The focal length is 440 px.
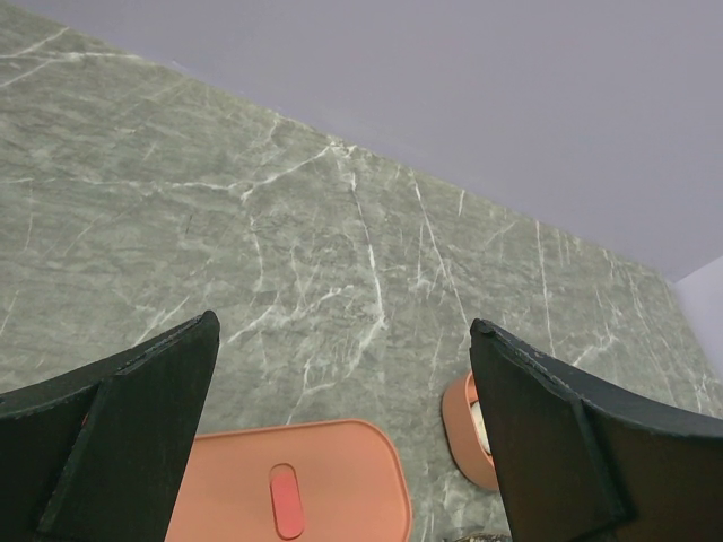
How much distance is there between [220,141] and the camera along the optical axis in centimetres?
46.3

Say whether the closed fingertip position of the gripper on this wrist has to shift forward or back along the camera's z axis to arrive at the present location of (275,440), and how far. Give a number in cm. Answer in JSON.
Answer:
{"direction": "forward", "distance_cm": 16.4}

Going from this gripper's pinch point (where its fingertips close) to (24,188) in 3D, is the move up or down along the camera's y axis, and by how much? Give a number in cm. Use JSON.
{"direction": "up", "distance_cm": 8.3}

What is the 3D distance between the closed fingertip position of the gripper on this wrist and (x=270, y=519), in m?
0.20

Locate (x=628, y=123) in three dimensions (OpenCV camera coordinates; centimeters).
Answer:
(35.5, -19.8, 57.7)

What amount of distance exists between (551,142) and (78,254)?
567mm

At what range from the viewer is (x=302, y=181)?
1.605 ft

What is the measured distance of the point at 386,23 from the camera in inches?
18.50

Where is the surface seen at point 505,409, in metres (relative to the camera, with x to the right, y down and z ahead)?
(0.037, 0.035, 0.113)

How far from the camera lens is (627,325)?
0.66 meters

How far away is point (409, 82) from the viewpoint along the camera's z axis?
20.59 inches

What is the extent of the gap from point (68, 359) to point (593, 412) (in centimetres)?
31.3

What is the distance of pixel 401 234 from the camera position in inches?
20.49

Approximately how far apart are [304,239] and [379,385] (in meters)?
0.16

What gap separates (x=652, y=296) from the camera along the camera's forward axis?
2.480 feet

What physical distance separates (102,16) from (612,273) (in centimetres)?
78.8

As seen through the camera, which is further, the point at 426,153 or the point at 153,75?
the point at 426,153

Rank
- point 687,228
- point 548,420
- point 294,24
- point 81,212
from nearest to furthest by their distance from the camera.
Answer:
point 548,420, point 81,212, point 294,24, point 687,228

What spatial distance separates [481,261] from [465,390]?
0.23 metres

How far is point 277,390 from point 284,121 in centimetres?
33.7

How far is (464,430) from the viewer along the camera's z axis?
0.37 metres

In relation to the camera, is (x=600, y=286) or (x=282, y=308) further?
(x=600, y=286)

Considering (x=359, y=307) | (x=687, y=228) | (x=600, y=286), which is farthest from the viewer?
(x=687, y=228)

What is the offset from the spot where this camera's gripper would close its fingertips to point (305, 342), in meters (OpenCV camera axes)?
(-0.040, 0.041, 0.228)

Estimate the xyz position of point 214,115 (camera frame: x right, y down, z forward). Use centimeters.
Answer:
(-15.9, -17.3, 48.0)

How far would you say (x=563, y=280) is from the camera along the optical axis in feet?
2.09

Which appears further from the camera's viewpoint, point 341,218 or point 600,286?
point 600,286
